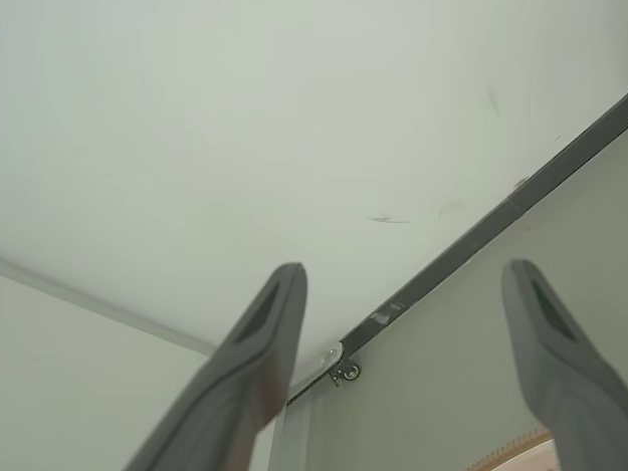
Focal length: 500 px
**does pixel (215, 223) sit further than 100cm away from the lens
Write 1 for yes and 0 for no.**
0

